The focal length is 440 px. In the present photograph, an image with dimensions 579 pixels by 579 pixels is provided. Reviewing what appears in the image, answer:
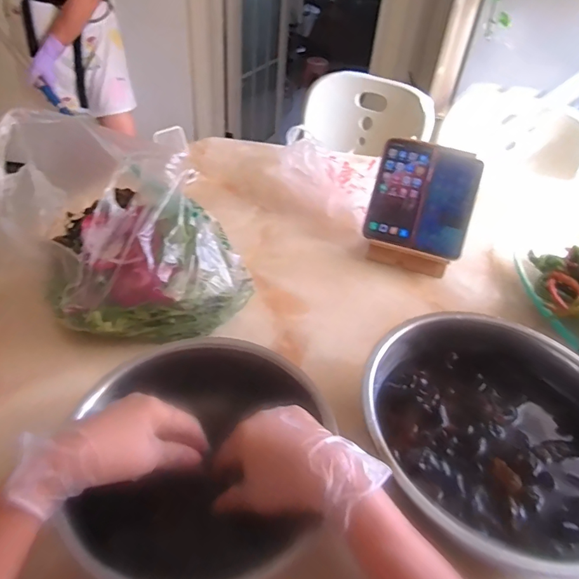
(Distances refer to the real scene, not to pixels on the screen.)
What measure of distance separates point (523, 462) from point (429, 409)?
0.307ft

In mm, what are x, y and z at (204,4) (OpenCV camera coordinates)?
(-370, -1237, 1882)

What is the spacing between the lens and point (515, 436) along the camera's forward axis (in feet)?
1.448

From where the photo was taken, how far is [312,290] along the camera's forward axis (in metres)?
0.658

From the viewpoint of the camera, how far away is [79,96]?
1.611m

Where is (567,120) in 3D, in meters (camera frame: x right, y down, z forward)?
(0.772, -0.469, 1.205)

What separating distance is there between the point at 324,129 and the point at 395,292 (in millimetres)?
869

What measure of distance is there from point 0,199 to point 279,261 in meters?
0.380

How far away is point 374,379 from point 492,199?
1145 millimetres

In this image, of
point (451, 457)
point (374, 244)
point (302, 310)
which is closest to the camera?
point (451, 457)

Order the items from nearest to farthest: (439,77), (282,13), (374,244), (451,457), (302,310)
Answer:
(451,457)
(302,310)
(374,244)
(439,77)
(282,13)

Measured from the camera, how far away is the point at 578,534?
1.239 ft

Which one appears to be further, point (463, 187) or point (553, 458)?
point (463, 187)

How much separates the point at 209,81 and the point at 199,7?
30.3 centimetres

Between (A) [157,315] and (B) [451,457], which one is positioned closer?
(B) [451,457]

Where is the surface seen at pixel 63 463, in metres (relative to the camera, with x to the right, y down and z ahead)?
(-0.155, 0.118, 0.306)

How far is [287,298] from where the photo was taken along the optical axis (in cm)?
63.9

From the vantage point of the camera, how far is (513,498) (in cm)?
39.0

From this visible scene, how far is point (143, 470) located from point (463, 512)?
10.65 inches

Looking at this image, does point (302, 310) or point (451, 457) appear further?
point (302, 310)

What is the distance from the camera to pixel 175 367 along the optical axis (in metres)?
0.455

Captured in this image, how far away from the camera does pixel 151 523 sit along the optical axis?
0.361 m

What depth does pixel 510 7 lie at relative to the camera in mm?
1153
